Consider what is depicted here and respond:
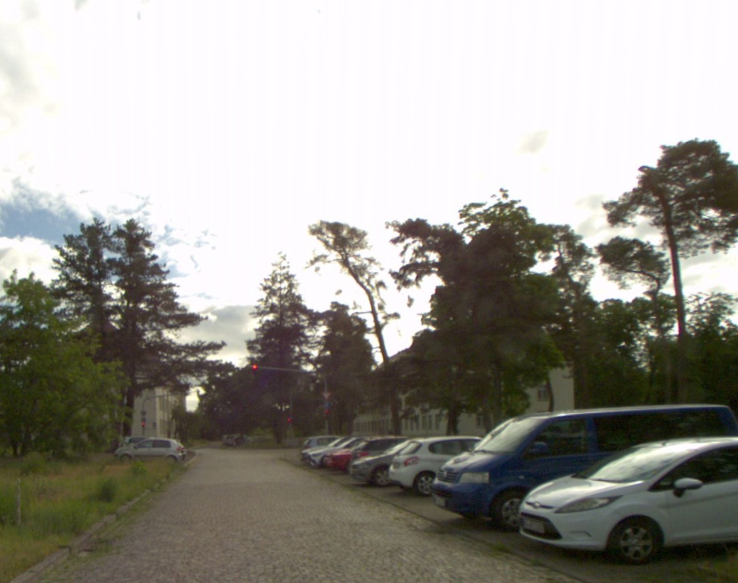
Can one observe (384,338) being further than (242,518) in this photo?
Yes

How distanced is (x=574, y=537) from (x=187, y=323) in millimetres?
47640

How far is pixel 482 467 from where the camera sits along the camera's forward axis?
1043cm

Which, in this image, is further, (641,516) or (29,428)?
(29,428)

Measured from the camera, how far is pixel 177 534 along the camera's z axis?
9.33 m

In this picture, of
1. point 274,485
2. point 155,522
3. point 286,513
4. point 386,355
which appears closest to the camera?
point 155,522

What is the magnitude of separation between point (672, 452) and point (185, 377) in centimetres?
4849

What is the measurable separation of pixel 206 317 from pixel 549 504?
159 ft

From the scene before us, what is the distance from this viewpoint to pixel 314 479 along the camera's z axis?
22.0 meters

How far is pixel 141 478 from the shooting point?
17295 millimetres

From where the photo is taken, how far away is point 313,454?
2760 cm

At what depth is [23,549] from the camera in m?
6.83

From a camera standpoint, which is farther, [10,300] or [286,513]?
[10,300]

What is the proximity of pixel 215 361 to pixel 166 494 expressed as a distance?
3475 cm

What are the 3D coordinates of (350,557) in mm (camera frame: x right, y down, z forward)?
(-223, 3604, 7868)

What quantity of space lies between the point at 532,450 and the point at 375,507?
502 cm

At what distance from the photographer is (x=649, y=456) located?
358 inches

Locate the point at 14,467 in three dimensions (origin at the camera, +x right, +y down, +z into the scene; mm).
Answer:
(-15777, 7385, 23086)

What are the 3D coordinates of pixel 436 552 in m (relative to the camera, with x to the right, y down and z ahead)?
(1.01, 3.82, 8.78)

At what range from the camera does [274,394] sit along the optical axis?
242 feet

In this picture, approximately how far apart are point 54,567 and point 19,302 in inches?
1111

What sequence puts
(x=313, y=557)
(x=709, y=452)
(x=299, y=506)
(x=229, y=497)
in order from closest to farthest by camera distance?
(x=313, y=557)
(x=709, y=452)
(x=299, y=506)
(x=229, y=497)

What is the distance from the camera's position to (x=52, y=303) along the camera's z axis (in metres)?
27.9
